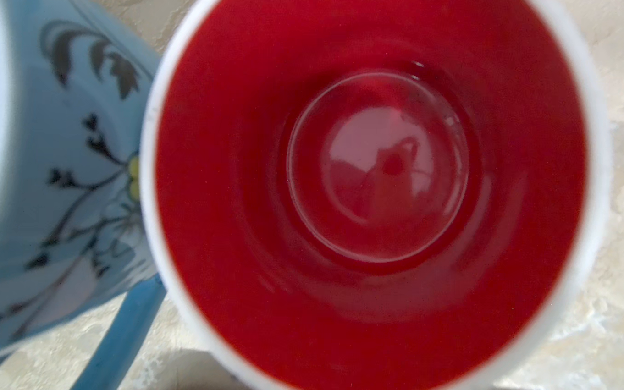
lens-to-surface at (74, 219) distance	58 mm
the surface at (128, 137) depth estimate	65 mm
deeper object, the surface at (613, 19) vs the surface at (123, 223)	the surface at (613, 19)
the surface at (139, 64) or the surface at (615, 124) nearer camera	the surface at (139, 64)
